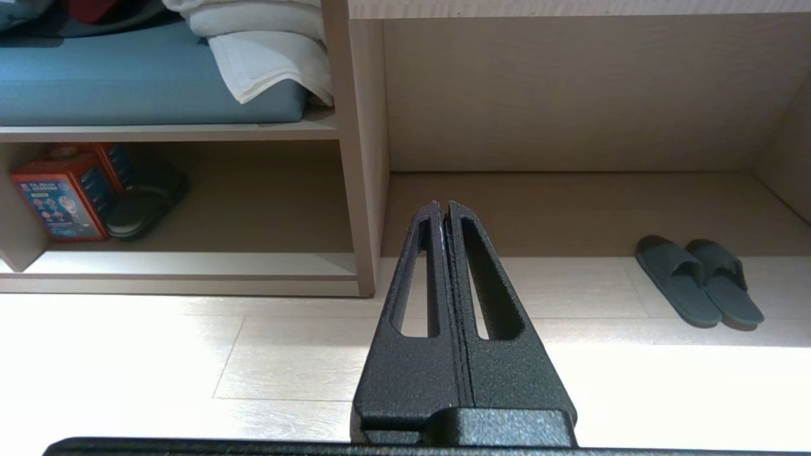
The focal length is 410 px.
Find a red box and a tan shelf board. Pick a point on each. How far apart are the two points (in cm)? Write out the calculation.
Red box: at (63, 185), depth ≈ 91.3 cm
Tan shelf board: at (317, 127), depth ≈ 69.6 cm
Difference in the image plane ≈ 62.2 cm
Depth difference = 91.3 − 69.6 = 21.7 cm
Distance = √(difference in the image plane² + depth difference²) = √(62.2² + 21.7²) = 65.9 cm
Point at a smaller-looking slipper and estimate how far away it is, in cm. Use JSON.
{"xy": [725, 282], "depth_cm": 92.7}
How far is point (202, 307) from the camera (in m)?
0.943
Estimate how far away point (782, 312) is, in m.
0.897
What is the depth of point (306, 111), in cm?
72.4
